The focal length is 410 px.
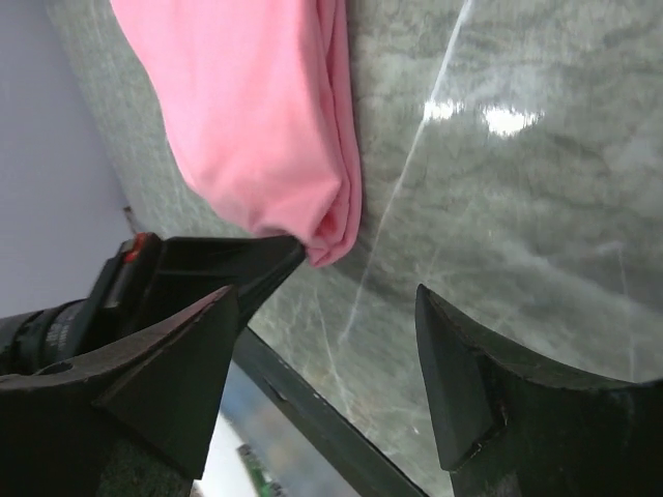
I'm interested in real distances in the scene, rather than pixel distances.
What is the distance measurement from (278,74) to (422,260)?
0.11m

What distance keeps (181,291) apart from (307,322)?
150 millimetres

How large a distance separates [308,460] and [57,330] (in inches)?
16.72

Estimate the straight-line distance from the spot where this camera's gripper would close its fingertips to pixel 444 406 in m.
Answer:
0.06

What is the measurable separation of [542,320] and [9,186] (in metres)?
0.82

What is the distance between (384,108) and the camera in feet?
0.59

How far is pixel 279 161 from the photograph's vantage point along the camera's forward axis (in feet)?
0.73

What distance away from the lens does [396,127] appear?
0.18m

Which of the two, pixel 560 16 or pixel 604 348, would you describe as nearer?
pixel 560 16

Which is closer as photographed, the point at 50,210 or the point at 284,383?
the point at 284,383

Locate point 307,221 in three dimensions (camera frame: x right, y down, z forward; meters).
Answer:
(-0.017, -0.014, 0.219)

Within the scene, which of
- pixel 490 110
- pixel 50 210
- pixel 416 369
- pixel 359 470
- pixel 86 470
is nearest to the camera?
pixel 86 470

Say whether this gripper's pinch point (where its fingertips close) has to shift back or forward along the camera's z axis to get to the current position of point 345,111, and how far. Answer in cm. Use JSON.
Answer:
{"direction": "forward", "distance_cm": 3.9}

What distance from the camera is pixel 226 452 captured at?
1.02 meters

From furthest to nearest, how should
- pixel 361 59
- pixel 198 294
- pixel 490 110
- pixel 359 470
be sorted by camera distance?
pixel 359 470
pixel 198 294
pixel 361 59
pixel 490 110

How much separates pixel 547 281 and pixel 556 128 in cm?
5.8

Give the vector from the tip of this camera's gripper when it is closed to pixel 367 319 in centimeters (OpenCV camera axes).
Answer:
(2.4, 3.0, 12.0)

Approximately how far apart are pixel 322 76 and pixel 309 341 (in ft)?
0.81

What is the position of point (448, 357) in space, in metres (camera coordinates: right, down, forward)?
(0.028, 0.029, 0.104)

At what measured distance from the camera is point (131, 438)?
0.247 ft

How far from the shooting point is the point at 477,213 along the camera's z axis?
0.17m

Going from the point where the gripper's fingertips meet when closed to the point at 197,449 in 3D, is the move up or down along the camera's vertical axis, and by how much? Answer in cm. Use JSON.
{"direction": "down", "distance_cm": 3.6}

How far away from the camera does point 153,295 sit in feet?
0.69

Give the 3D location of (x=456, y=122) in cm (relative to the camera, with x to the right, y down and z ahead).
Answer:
(4.5, -4.7, 15.5)

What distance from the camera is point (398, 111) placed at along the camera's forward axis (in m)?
0.17

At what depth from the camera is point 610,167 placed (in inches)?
4.76

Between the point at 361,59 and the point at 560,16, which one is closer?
the point at 560,16
